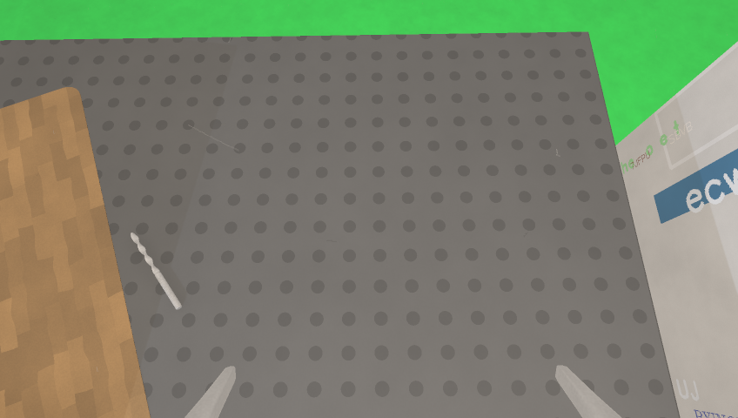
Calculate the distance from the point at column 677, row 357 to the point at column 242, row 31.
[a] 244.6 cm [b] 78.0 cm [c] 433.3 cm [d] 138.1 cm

d

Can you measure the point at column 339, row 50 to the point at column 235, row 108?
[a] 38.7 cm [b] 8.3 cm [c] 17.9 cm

b

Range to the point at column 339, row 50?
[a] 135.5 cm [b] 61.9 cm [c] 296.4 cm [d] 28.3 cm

d

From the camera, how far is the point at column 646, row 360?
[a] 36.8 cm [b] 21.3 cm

b

